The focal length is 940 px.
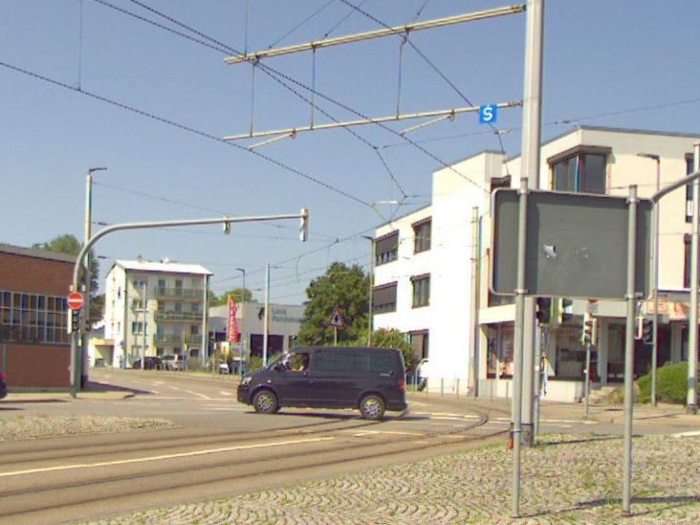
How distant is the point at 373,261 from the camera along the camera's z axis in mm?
70839

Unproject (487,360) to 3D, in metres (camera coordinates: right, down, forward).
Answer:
(6.86, 4.88, 49.09)

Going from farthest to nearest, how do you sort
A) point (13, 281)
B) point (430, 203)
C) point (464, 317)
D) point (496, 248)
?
1. point (430, 203)
2. point (464, 317)
3. point (13, 281)
4. point (496, 248)

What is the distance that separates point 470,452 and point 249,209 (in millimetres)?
22140

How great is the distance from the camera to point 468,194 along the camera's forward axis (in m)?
50.3

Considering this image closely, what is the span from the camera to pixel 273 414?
23.4 metres

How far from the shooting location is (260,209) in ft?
113

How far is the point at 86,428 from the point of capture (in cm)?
1688

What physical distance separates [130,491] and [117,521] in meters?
2.97

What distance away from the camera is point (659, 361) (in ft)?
122

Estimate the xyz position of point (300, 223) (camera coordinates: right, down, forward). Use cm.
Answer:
(-186, -135, 3461)

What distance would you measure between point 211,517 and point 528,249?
135 inches

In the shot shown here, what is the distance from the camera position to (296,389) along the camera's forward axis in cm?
2612

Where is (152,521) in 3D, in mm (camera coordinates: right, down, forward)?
(-1524, 1922, 7025)

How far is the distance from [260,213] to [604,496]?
26756mm

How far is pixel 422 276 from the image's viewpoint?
6152 centimetres

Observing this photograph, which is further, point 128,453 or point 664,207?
point 664,207

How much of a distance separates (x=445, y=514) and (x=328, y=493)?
56.2 inches

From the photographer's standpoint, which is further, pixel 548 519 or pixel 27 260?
pixel 27 260

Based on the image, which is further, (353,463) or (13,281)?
(13,281)

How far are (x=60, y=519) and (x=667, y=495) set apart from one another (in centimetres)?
552

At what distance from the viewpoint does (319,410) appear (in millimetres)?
25649

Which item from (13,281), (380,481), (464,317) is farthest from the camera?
(464,317)
